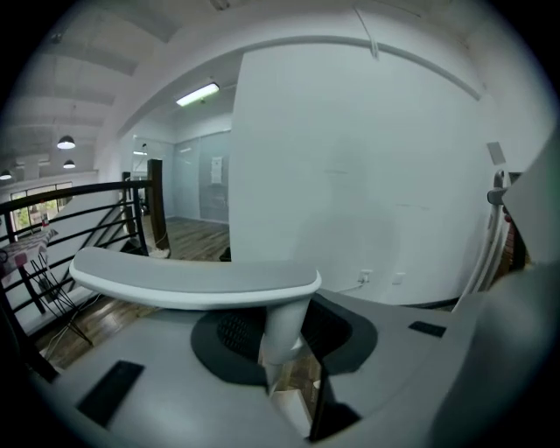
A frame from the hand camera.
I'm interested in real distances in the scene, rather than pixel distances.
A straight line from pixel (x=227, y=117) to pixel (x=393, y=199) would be 3.5 m long.
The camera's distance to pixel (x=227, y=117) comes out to 2.5 m.
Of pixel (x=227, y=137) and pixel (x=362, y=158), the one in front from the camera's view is pixel (x=362, y=158).
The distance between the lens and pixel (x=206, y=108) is 2.4 m.
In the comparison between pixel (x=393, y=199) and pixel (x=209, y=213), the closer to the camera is pixel (x=393, y=199).
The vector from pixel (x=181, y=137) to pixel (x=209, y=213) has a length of 2.4 m.
